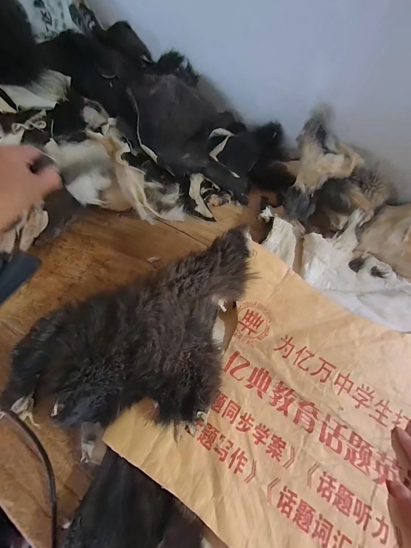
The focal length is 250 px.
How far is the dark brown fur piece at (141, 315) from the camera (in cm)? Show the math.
Edge pixels: (2, 401), (244, 290)
Actual size ≈ 35.1 cm
Apparent size = sqrt((244 - 2)^2 + (401 - 290)^2) = 266 px
Depth = focal length * actual size / apparent size = 250 * 35.1 / 266 = 33.0 cm
